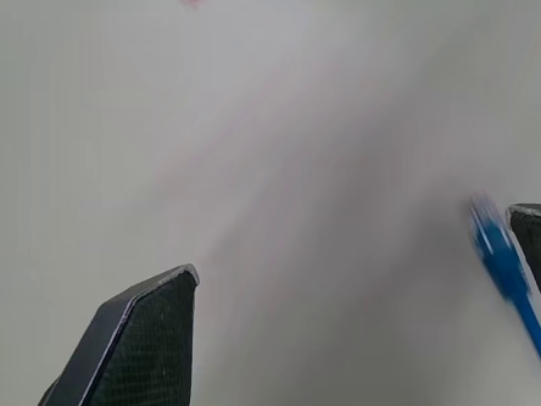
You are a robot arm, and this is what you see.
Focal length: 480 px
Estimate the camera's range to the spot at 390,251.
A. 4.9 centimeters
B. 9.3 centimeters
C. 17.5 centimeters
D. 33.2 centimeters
C. 17.5 centimeters
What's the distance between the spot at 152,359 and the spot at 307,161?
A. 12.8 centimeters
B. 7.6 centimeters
A. 12.8 centimeters
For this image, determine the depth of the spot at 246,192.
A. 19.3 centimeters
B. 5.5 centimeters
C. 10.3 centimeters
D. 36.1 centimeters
A. 19.3 centimeters
